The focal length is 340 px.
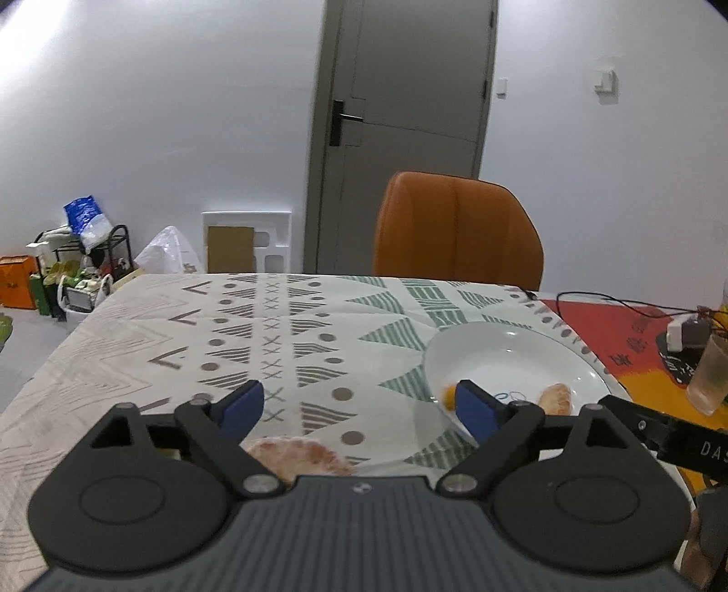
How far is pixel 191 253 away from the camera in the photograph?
4.924 ft

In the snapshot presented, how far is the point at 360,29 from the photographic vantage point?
4.032ft

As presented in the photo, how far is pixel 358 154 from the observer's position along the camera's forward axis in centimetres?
154.0

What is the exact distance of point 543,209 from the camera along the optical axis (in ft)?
3.87

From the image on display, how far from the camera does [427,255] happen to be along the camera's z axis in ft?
2.54

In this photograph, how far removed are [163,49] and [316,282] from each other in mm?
1634

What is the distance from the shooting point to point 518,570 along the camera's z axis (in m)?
0.04

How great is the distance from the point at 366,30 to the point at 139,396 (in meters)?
1.73

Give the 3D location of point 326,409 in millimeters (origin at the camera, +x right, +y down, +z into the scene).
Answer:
(-30, 91, 281)

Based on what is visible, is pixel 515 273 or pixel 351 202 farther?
pixel 351 202

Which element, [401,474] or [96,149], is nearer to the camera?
[401,474]

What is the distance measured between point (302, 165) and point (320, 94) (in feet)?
1.20

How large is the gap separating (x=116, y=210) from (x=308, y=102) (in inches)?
46.01

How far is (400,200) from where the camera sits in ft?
2.36

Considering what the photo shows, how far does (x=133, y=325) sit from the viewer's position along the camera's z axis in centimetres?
35.2

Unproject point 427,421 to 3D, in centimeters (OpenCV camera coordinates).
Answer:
(5.8, 10.3, 28.3)

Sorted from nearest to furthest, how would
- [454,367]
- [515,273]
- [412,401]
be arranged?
[412,401] → [454,367] → [515,273]

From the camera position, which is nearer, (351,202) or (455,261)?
(455,261)

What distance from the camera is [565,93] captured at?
3.019 ft

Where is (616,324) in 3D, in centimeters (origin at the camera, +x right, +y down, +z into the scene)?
(48.4, 3.9, 50.6)

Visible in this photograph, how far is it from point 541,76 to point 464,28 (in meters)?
0.57

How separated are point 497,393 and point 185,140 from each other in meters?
1.70

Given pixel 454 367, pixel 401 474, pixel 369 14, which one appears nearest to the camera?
pixel 401 474
